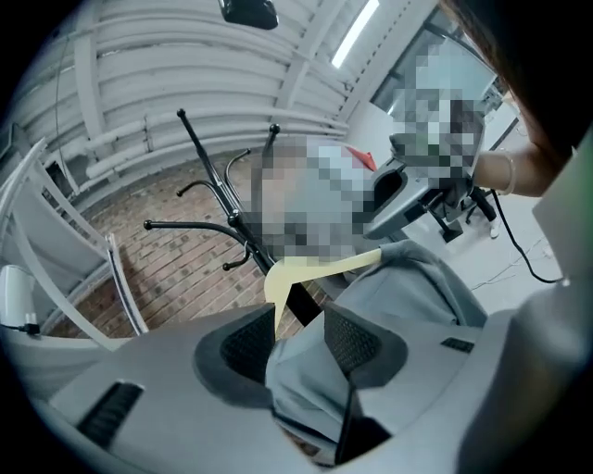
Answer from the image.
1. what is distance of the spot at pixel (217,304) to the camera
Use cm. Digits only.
58.4
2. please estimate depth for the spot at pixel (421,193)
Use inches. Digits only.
4.4
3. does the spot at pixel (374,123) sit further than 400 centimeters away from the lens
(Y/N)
N
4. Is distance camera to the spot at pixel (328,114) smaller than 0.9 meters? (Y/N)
N
